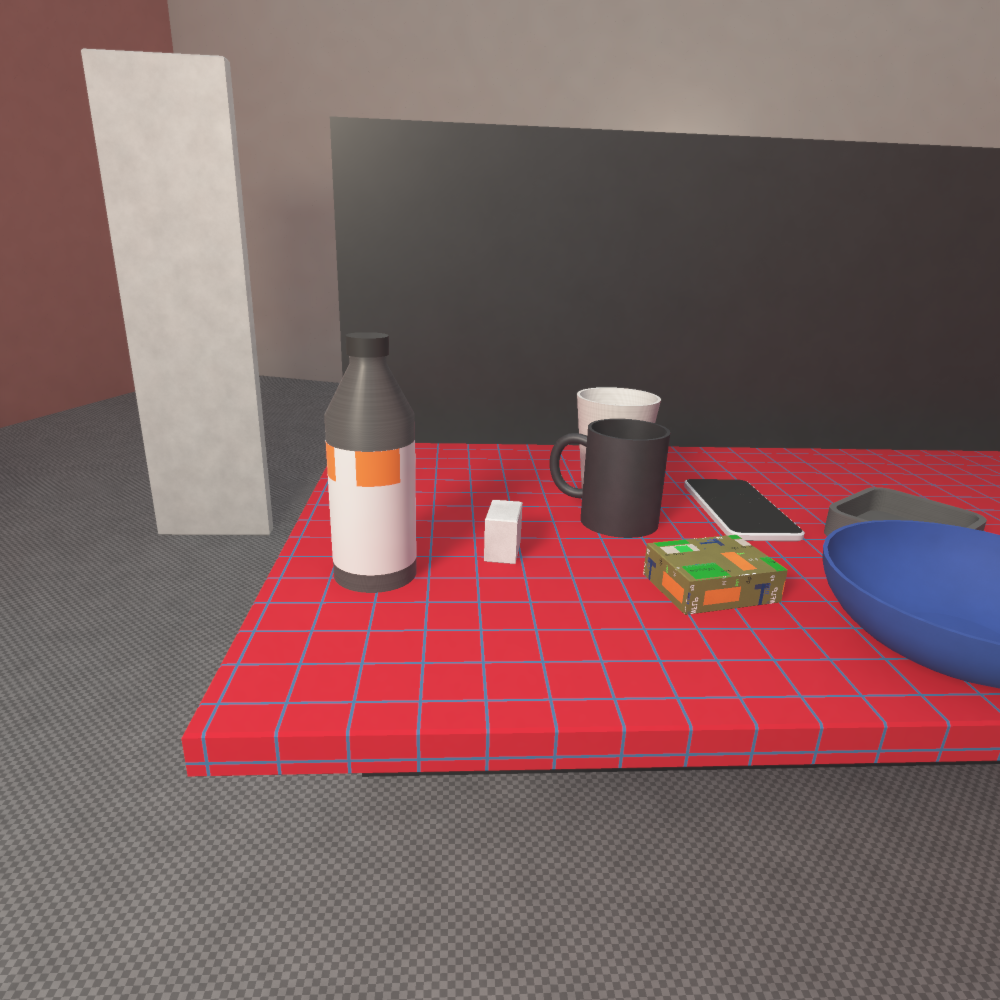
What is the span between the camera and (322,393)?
4032mm

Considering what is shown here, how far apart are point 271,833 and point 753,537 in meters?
0.921

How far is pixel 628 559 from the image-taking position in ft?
1.941

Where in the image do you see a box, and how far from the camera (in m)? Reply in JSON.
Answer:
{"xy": [714, 574], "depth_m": 0.507}

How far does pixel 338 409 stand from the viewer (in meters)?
0.482

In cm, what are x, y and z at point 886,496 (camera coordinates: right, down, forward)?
(39.5, -0.4, 70.4)

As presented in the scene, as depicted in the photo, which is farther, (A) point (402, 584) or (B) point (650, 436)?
(B) point (650, 436)

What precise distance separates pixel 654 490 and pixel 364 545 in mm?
271

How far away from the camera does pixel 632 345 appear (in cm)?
98.4

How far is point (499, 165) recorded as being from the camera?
0.889 meters

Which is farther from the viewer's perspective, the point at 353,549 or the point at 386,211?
the point at 386,211

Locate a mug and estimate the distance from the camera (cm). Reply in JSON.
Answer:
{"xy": [618, 475], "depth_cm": 61.4}

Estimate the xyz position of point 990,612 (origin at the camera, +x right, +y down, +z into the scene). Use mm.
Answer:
(363, 83, 511)

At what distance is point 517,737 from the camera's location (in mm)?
386

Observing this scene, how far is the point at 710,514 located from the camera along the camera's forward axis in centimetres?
68.4

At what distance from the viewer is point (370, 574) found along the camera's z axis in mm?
517

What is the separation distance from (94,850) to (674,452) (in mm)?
1065

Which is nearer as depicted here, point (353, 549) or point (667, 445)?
point (353, 549)

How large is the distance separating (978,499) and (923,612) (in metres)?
0.338
